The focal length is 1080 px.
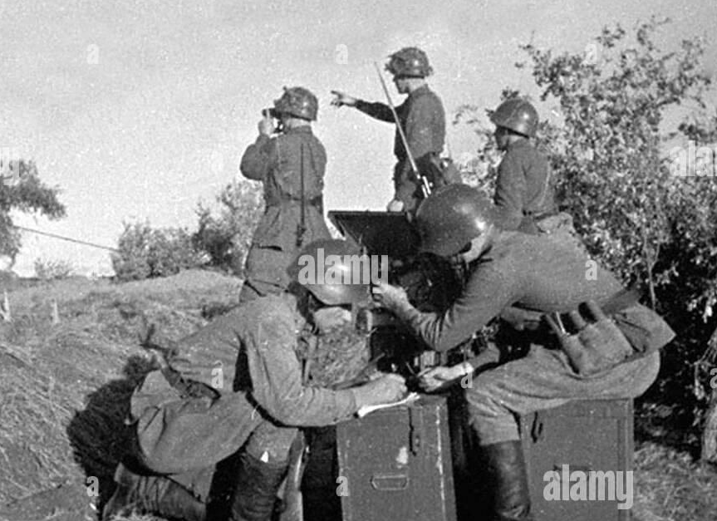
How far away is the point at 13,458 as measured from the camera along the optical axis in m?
6.65

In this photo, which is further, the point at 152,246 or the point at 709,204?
the point at 152,246

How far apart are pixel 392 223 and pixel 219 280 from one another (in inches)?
300

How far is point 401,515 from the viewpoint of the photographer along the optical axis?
5.17m

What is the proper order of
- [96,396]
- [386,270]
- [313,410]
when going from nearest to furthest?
[313,410], [386,270], [96,396]

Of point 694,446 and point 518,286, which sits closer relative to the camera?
point 518,286

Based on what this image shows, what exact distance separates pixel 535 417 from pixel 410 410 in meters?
0.63

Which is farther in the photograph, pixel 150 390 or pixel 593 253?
pixel 593 253

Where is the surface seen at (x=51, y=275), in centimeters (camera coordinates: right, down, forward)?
(-523, 25, 1836)

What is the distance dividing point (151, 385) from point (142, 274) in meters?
12.4

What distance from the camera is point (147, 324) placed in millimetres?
10026

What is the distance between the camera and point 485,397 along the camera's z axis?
5191mm

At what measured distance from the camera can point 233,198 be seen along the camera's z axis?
17.9m

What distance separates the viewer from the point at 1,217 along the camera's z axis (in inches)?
971

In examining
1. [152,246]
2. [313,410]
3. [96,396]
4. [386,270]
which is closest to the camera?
[313,410]

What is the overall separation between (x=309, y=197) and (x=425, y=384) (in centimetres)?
348

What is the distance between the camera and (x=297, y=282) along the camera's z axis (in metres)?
5.29

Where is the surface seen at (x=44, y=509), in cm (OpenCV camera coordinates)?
(-175, 139, 594)

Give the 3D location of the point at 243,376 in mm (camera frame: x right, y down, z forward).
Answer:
(-591, 590, 5490)

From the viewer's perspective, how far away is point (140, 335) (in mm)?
9655

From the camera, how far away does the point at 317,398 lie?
5106 mm

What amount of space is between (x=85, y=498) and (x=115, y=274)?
12.2 meters

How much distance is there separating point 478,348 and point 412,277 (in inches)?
54.2
